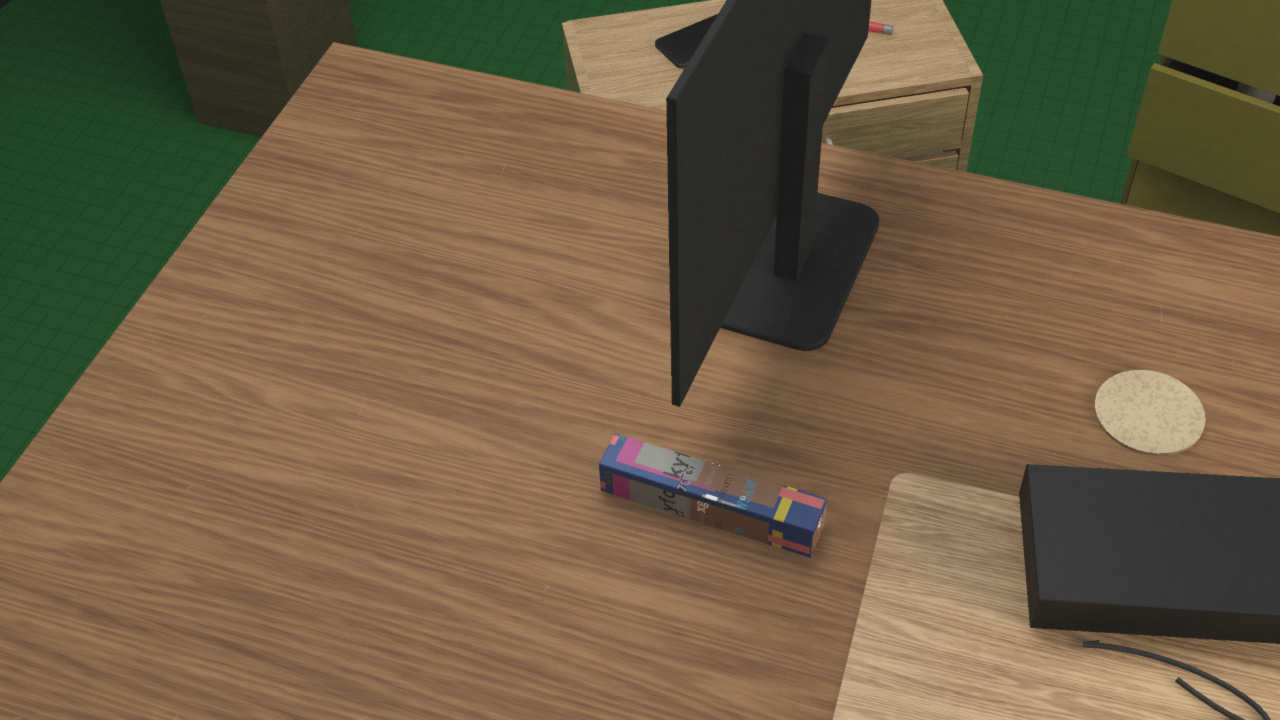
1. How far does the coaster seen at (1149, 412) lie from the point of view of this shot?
1.50 m
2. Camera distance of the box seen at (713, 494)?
1.40 m
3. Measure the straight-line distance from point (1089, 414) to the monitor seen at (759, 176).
0.39 m
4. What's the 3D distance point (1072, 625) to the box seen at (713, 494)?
0.33 m
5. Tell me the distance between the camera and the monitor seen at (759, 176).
1.45 m
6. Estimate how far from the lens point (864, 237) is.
1.66 m
